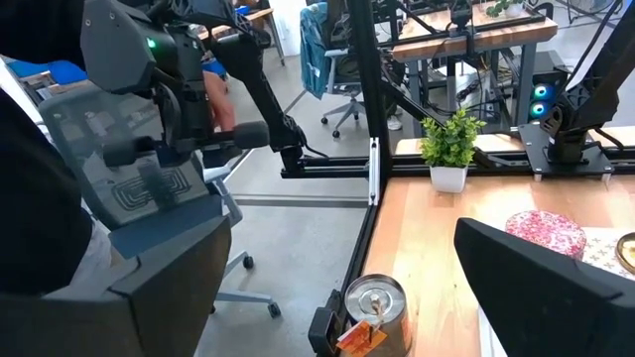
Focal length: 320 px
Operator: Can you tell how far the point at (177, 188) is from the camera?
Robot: 1447 mm
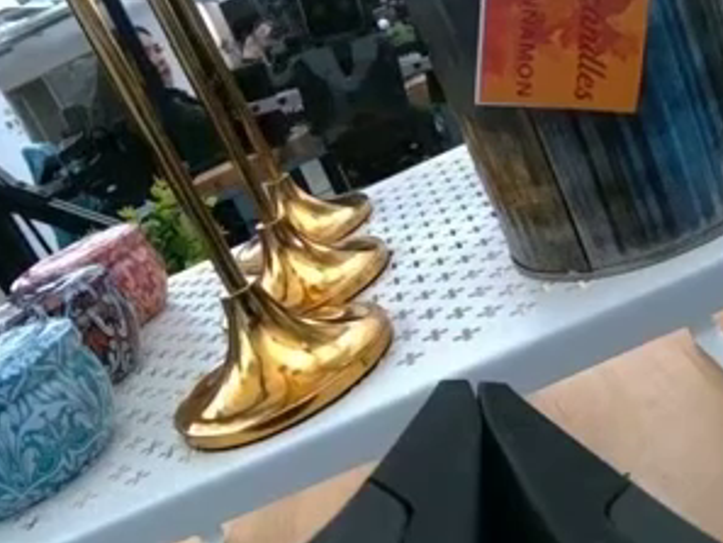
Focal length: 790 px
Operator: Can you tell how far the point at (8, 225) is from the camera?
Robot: 753 mm
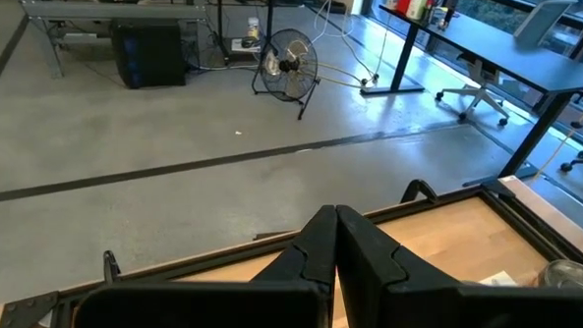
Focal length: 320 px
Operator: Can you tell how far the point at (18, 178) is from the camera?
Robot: 1694 mm
